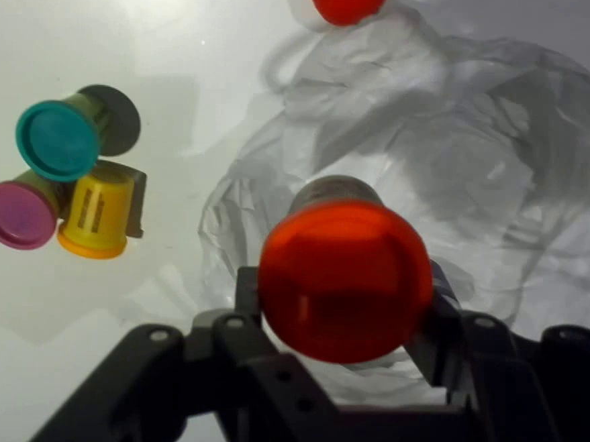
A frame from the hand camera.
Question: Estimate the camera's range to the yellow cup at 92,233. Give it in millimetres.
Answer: 344 millimetres

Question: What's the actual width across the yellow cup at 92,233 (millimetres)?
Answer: 41 millimetres

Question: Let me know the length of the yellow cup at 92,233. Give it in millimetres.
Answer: 67 millimetres

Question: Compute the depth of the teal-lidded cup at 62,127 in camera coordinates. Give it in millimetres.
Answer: 302 millimetres

